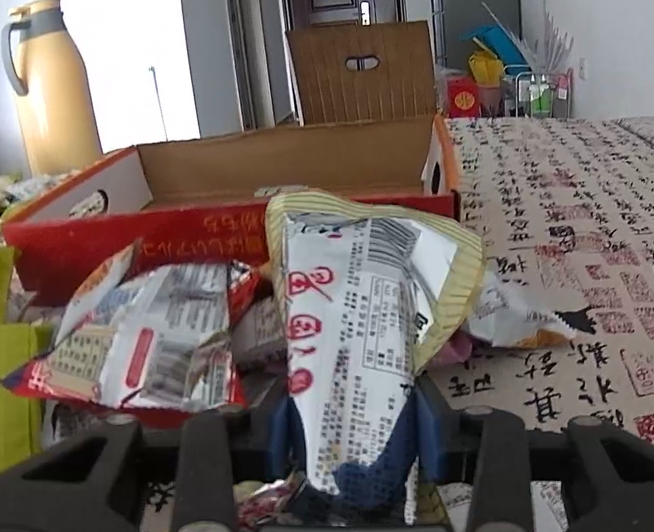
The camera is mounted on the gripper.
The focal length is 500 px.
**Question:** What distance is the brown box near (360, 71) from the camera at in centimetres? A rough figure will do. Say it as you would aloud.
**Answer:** One hundred twenty-eight centimetres

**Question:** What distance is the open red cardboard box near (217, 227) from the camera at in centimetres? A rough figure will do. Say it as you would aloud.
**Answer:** Twenty-nine centimetres

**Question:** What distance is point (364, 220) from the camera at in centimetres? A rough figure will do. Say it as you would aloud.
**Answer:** Fifteen centimetres

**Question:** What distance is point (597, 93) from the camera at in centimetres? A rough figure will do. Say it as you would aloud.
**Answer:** One hundred sixty centimetres

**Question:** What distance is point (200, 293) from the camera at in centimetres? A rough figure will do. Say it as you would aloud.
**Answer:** Twenty-three centimetres

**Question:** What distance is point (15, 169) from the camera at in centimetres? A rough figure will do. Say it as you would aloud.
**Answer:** Three hundred nineteen centimetres

